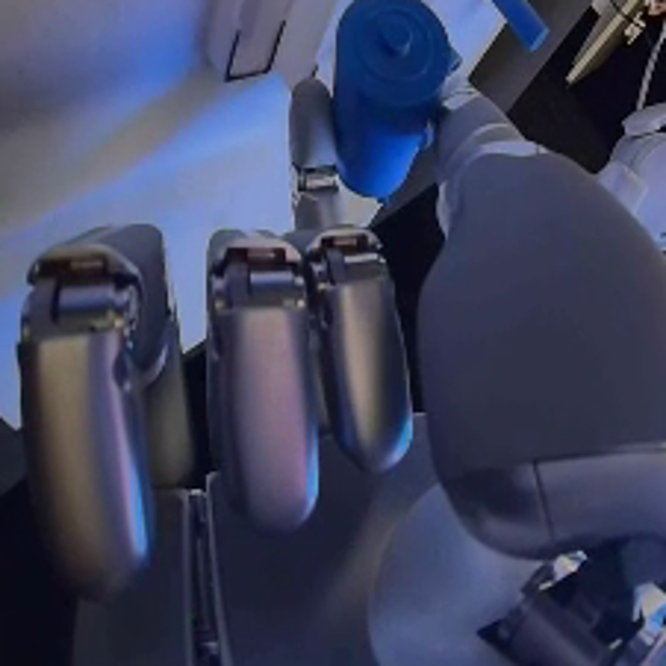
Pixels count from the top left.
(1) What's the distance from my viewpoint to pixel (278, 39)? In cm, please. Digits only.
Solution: 11.3
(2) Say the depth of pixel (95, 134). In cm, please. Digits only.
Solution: 11.0
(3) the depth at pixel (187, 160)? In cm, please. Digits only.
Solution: 15.3
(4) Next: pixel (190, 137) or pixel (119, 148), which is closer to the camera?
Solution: pixel (119, 148)
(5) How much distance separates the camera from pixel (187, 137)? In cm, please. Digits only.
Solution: 14.2
